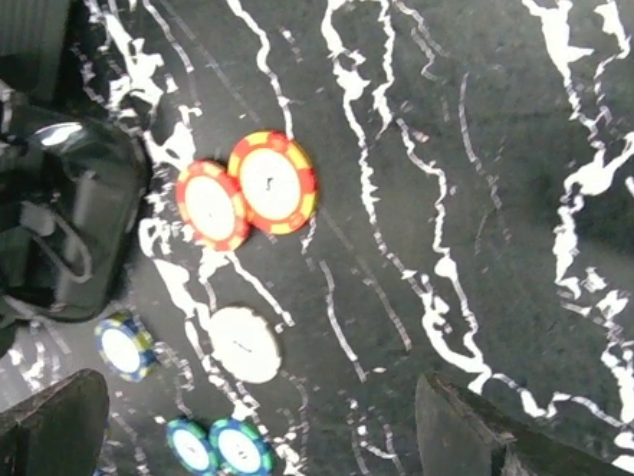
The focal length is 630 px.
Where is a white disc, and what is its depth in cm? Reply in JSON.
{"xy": [245, 345], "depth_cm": 29.3}
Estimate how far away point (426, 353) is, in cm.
23.7
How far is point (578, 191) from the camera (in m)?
0.179
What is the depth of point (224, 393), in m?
0.322
